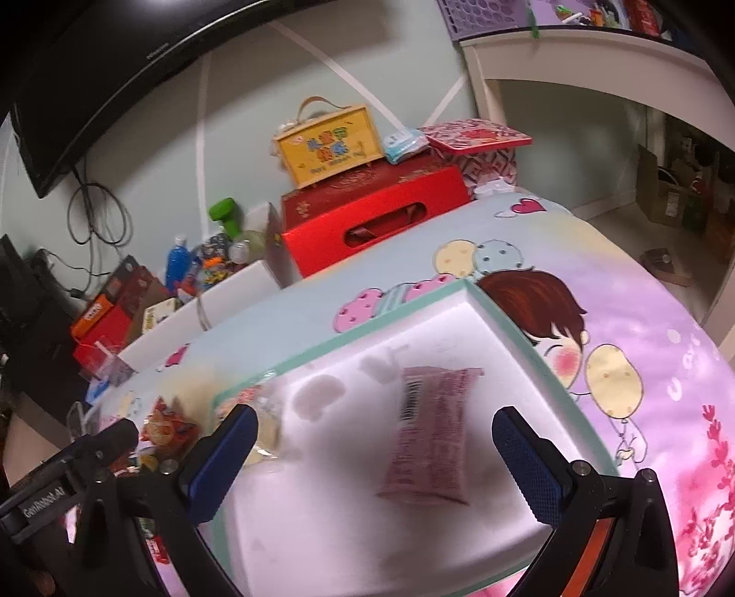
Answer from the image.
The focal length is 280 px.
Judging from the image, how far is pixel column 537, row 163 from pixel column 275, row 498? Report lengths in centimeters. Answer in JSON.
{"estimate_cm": 108.3}
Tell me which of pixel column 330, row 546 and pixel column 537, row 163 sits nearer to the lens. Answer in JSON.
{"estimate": "pixel column 330, row 546"}
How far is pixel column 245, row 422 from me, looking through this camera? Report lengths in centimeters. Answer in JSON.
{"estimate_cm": 9.3}
